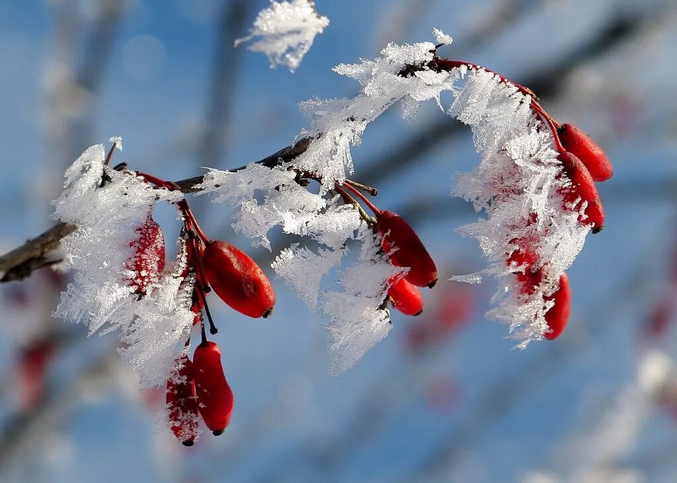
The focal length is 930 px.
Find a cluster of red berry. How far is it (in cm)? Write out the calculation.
Location: (205, 275)
Edge pixels: (171, 183), (214, 433)
Size in the image = sqrt((214 - 171)**2 + (433 - 183)**2) = 254 px
Physical size ~ 2.8 cm
Depth = focal length * physical size / size in the image = 930 * 2.8 / 254 = 10.3 cm
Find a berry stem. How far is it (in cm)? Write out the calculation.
Location: (460, 63)
Edge pixels: (438, 57), (537, 98)
Size in the image = sqrt((537 - 438)**2 + (98 - 57)**2) = 107 px
Physical size ~ 1.2 cm
Depth = focal length * physical size / size in the image = 930 * 1.2 / 107 = 10.4 cm
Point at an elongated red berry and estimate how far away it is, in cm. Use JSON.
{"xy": [212, 388], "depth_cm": 10.1}
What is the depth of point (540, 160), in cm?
10.1
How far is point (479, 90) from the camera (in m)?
0.10
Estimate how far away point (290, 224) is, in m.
0.10
